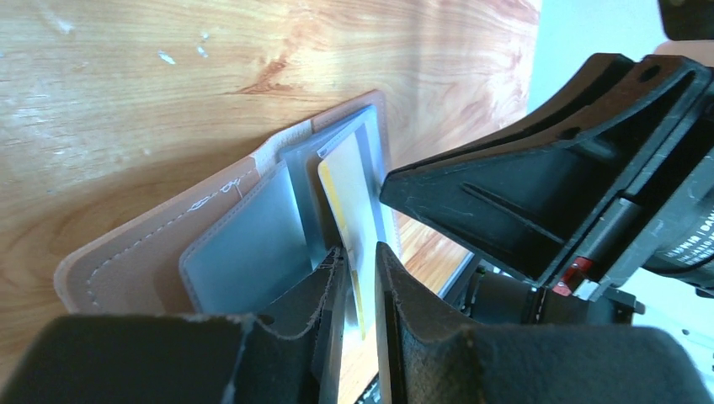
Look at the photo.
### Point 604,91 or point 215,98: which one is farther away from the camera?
point 604,91

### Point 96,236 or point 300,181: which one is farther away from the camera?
point 300,181

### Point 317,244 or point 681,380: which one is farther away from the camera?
point 317,244

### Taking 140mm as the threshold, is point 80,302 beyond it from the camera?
no

